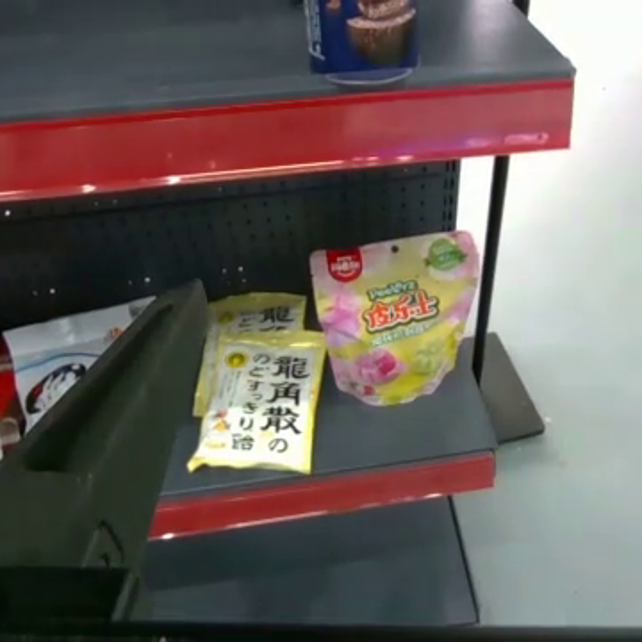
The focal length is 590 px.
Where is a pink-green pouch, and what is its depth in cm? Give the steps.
Pixel: (396, 339)
Endpoints: (324, 332), (469, 310)
Span in the image = sqrt((469 - 324)^2 + (332 - 310)^2) = 147 px
Physical span: about 16.0 cm
Distance = focal length * physical span / span in the image = 590 * 16.0 / 147 = 64.2 cm
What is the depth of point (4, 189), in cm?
32.0
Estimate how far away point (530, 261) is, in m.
1.68
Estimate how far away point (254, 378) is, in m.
0.70
